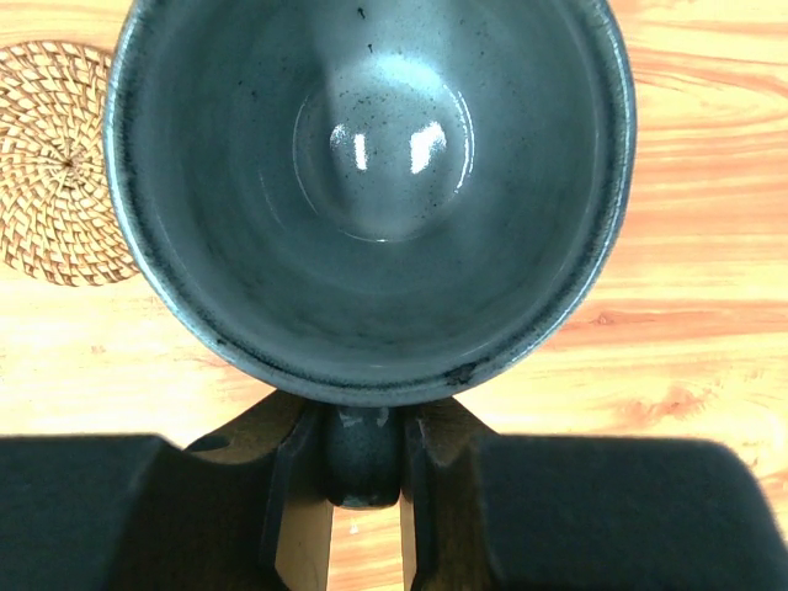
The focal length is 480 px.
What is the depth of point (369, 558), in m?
0.26
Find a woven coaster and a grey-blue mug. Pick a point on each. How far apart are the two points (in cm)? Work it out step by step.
Woven coaster: pixel (56, 160), depth ≈ 21.1 cm
Grey-blue mug: pixel (369, 185), depth ≈ 11.9 cm
Gap in the image plane ≈ 14.7 cm
Depth gap = 21.1 − 11.9 = 9.2 cm
Distance = √(gap in the image plane² + depth gap²) = √(14.7² + 9.2²) = 17.3 cm
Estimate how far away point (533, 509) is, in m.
0.03
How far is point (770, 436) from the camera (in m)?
0.28
